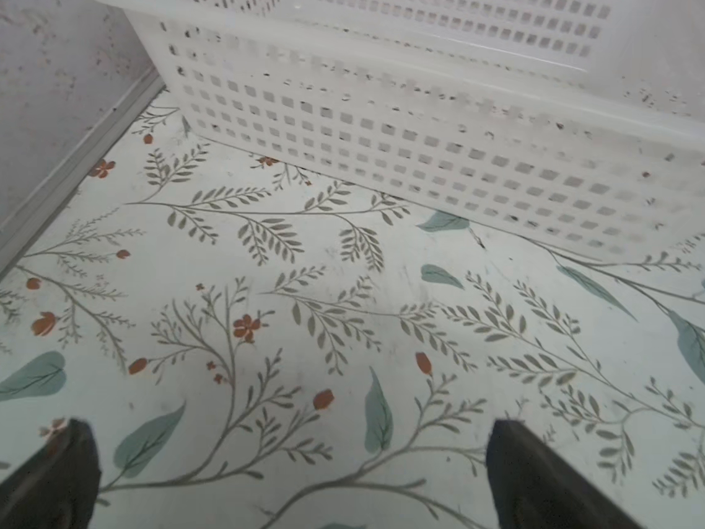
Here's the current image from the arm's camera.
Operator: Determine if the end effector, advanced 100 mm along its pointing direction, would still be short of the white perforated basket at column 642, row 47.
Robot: Yes
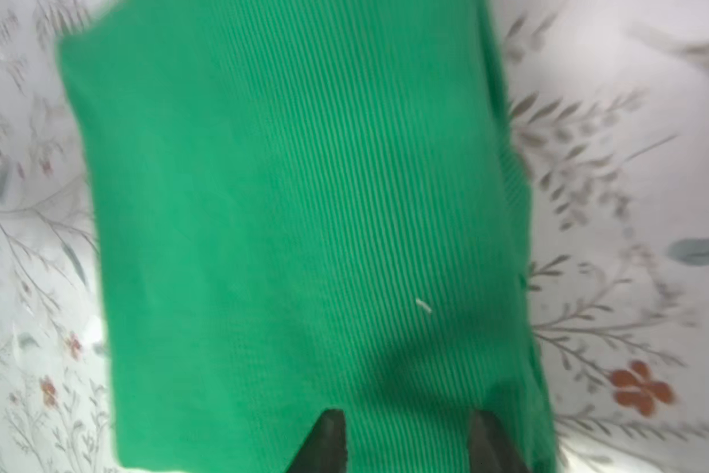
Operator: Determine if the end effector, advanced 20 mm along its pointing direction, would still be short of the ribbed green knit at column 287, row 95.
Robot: Yes
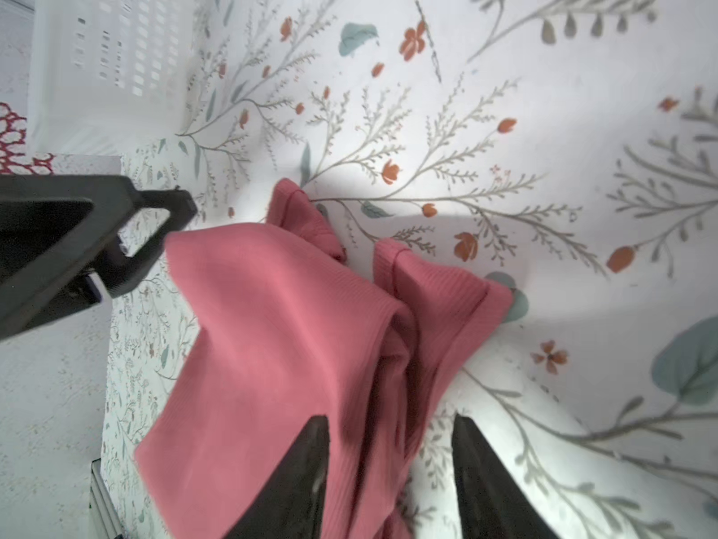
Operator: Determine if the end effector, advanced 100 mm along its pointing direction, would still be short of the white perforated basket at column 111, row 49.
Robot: Yes
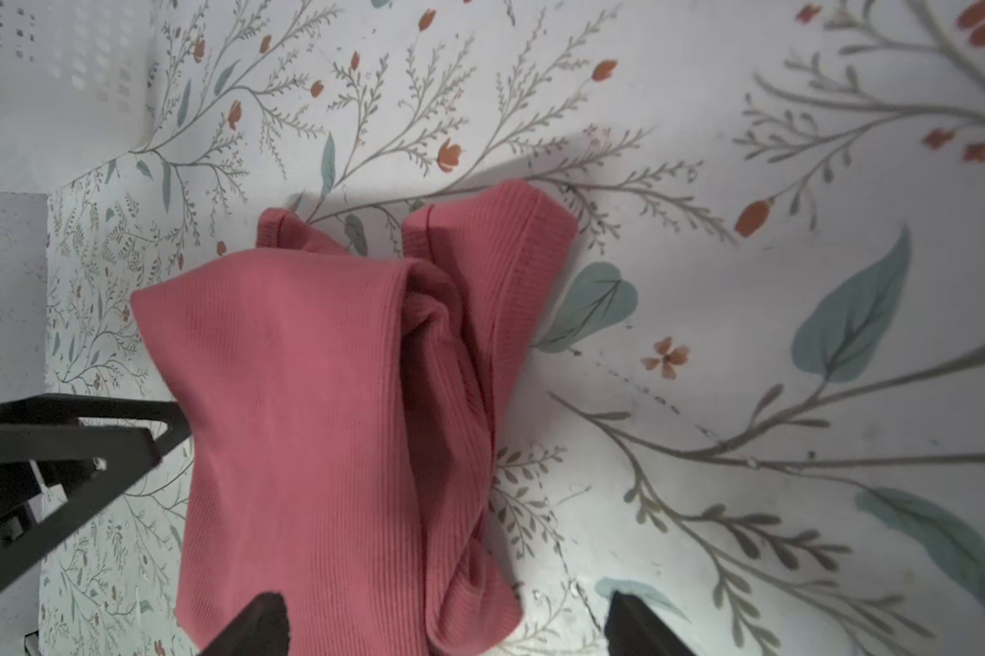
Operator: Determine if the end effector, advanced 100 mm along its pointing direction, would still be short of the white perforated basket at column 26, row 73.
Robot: Yes
